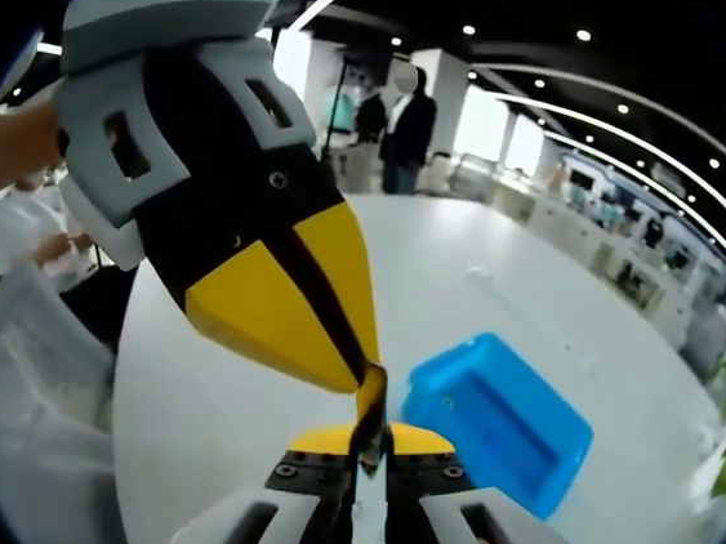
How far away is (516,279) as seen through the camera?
0.518m

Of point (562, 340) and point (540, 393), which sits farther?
point (562, 340)

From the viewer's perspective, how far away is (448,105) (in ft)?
10.275

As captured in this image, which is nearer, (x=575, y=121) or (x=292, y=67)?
(x=292, y=67)

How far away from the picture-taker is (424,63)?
2869 mm

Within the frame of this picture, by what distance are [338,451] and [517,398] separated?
244 millimetres

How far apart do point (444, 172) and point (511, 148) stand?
245.2 cm

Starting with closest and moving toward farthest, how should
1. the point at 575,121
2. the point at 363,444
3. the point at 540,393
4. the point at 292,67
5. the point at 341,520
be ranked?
the point at 341,520, the point at 363,444, the point at 540,393, the point at 292,67, the point at 575,121

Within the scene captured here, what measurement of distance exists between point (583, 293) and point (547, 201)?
2060 mm

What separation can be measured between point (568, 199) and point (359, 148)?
3.683 m

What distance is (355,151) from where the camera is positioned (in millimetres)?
2133

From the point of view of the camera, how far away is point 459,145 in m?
3.835

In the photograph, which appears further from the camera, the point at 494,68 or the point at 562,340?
the point at 494,68

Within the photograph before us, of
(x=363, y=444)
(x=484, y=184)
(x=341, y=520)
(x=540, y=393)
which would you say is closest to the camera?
(x=341, y=520)

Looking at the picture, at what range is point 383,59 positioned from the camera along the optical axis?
1362 mm

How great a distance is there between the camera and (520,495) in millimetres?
121

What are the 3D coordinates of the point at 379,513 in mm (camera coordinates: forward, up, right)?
(143, -179, 11)

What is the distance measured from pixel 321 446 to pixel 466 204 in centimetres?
106.9

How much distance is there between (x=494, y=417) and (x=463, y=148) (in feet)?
14.773

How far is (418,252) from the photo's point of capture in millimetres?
533

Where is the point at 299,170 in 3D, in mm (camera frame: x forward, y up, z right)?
(71, 28, -18)

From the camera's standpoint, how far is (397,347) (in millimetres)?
305

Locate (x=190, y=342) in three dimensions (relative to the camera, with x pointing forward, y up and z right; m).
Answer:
(0.250, -0.074, -0.191)
